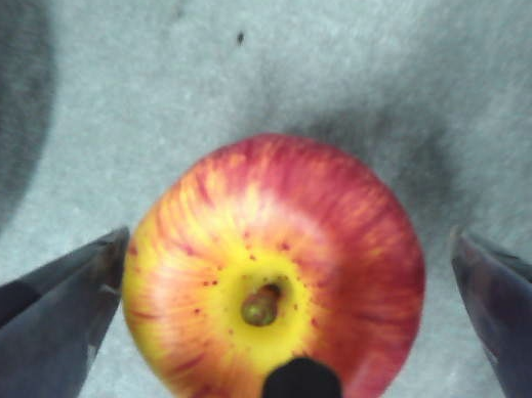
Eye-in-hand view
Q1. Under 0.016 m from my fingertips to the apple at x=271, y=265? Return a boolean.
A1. False

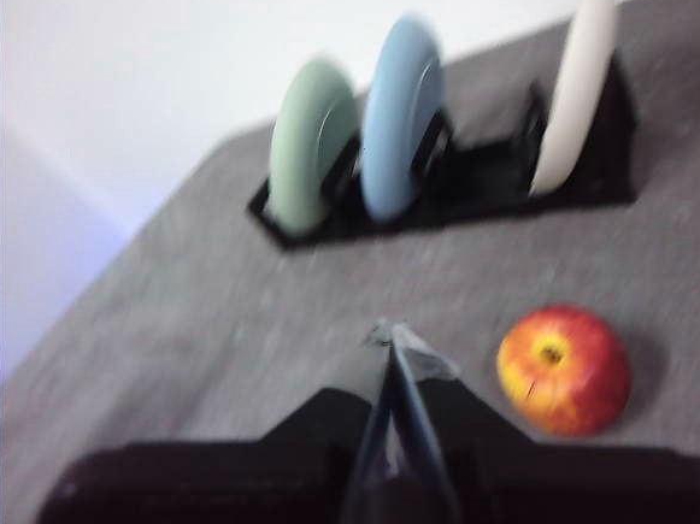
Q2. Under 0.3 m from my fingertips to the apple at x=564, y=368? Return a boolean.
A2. True

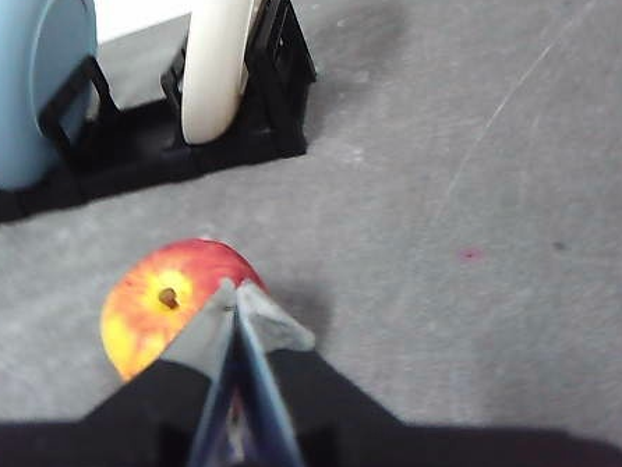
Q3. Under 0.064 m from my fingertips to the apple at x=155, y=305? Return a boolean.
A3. False

